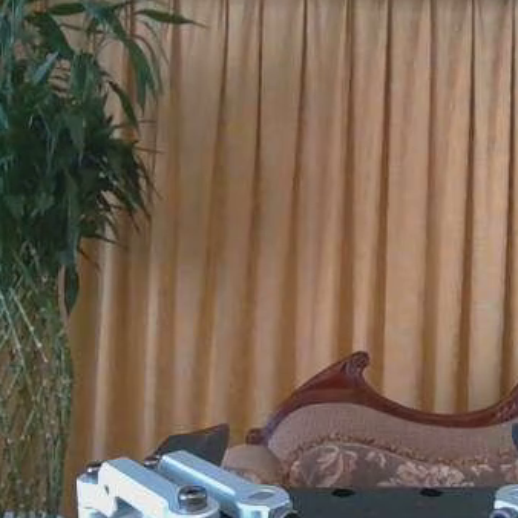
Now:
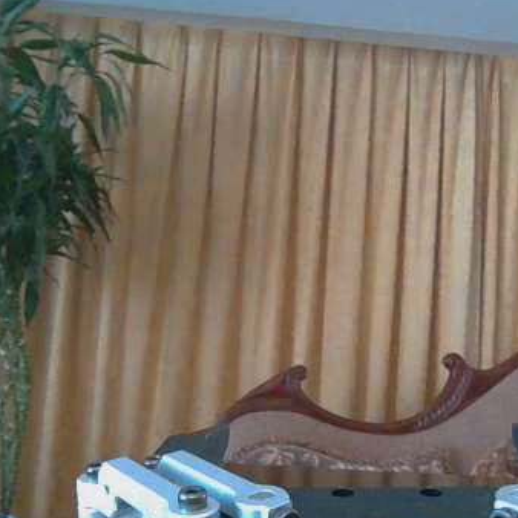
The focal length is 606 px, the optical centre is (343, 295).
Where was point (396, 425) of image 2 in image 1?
[470, 416]
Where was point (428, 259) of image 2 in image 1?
[500, 229]
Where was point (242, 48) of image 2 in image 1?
[287, 3]
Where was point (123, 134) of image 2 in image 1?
[161, 104]
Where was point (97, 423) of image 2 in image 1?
[149, 415]
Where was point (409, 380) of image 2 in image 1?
[484, 366]
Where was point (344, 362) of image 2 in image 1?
[409, 345]
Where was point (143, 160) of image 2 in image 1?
[186, 133]
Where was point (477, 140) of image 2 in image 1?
out of view
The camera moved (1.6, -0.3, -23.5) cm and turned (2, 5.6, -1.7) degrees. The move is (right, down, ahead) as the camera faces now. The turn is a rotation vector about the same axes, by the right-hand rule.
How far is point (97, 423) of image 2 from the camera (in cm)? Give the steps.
In image 1: (149, 415)
Lens distortion: small
With the camera's turn undone = (149, 415) rotated by (-2, -5.6, 1.7) degrees = (76, 435)
Disparity in x = 76 - 97 = -21 px
Pixels from centre = 76 - 343 = -267 px
Depth = (focal length · move right - pixels from centre · move ahead) / disparity = (606 · 1.6 - (-267) · (-23.5)) / (-21) = (969.6 - 6274.5) / (-21) = -5304.9 / (-21) = 252.6 cm
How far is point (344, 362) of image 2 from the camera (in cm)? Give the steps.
In image 1: (409, 345)
Lens distortion: small
With the camera's turn undone = (409, 345) rotated by (-2, -5.6, 1.7) degrees = (348, 367)
Disparity in y = 367 - 362 = 5 px, too small to triangulate
Depth ≈ 266.5 cm
